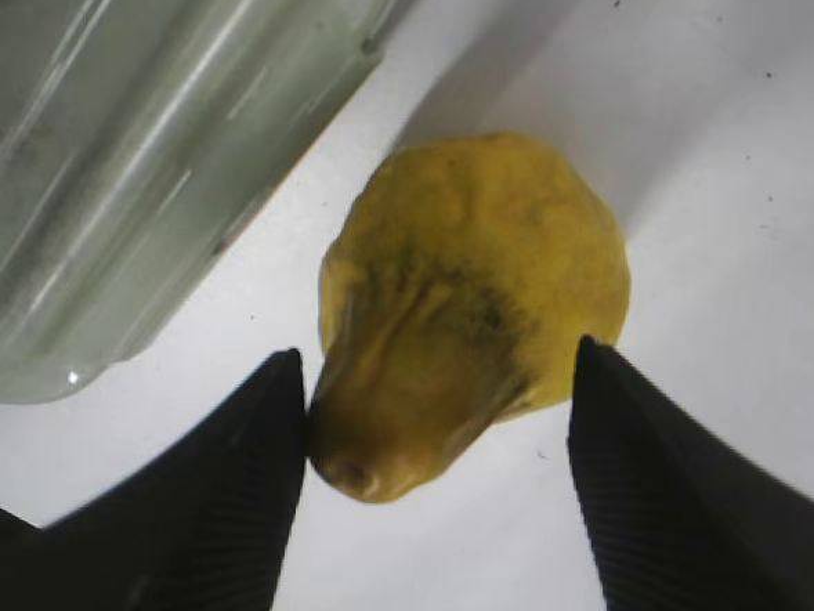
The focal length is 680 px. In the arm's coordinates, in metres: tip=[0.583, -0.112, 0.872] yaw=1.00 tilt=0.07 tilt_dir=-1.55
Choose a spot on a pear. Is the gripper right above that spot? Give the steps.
Pear: pixel (465, 308)
Spot straight below the gripper: (438, 396)
Error right in the picture ≈ 0.004 m
Error up in the picture ≈ 0.014 m
Picture right, in the arm's axes = (cos(yaw), sin(yaw)) = (cos(1.00), sin(1.00)) = (0.540, 0.841)
Picture up, in the arm's axes = (-sin(yaw), cos(yaw)) = (-0.841, 0.540)
Move = error right × picture right + error up × picture up = 0.004 × (0.540, 0.841) + 0.014 × (-0.841, 0.540) = (-0.010, 0.011) m
Goal = tip + move = (0.583, -0.112) + (-0.010, 0.011) = (0.573, -0.101) m
Distance to move = √((-0.010)² + 0.011²) = 0.015 m
Lined up (within 0.02 m)? 0.015 < 0.02, so yes
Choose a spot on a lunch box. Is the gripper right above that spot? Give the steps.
Lunch box: pixel (154, 127)
Spot straight below the gripper: (438, 396)
Error right in the picture ≈ -0.049 m
Error up in the picture ≈ 0.043 m
Picture right, in the arm's axes = (cos(yaw), sin(yaw)) = (cos(1.00), sin(1.00)) = (0.540, 0.841)
Picture up, in the arm's axes = (-sin(yaw), cos(yaw)) = (-0.841, 0.540)
Move = error right × picture right + error up × picture up = -0.049 × (0.540, 0.841) + 0.043 × (-0.841, 0.540) = (-0.063, -0.018) m
Goal = tip + move = (0.583, -0.112) + (-0.063, -0.018) = (0.520, -0.130) m
Distance to move = √((-0.063)² + (-0.018)²) = 0.066 m
Lined up (within 0.02 m)? 0.066 ≥ 0.02, so no
